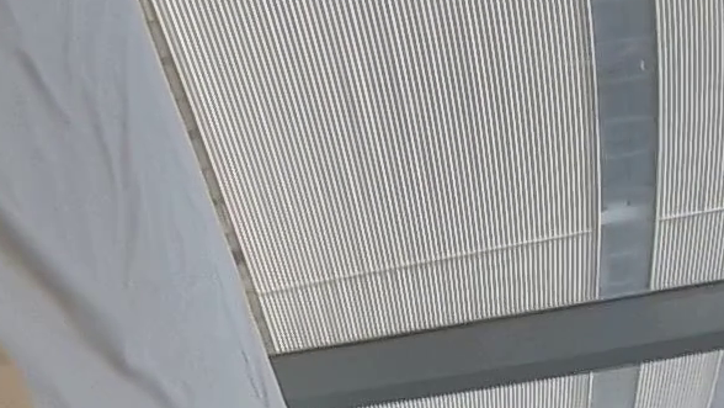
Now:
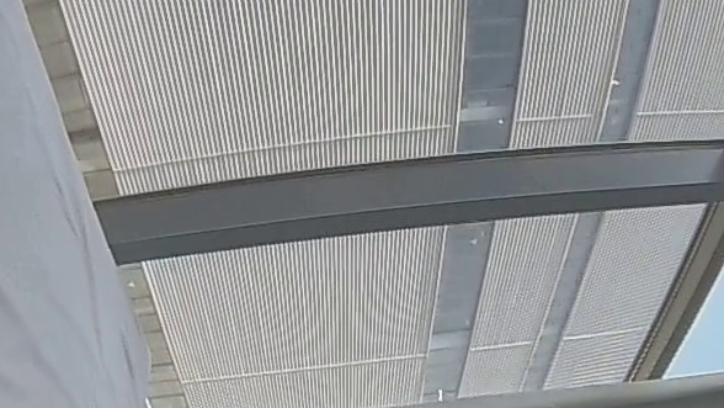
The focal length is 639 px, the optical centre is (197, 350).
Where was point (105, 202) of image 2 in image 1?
[279, 357]
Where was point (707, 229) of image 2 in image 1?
out of view
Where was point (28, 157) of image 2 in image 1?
[220, 333]
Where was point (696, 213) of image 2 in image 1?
out of view
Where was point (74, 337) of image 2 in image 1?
out of view
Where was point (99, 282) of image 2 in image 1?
out of view
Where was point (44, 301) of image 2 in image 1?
out of view
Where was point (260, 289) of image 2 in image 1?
out of view
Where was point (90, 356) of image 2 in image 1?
out of view
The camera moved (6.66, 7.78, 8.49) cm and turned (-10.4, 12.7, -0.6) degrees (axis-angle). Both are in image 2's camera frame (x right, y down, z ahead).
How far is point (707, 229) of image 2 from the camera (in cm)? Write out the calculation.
In image 1: out of view, so can't triangulate
Depth by eye ≈ 150.4 cm
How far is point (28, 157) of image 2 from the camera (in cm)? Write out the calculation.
In image 1: (220, 333)
Lens distortion: too large to triangulate
Depth by eye ≈ 96.3 cm
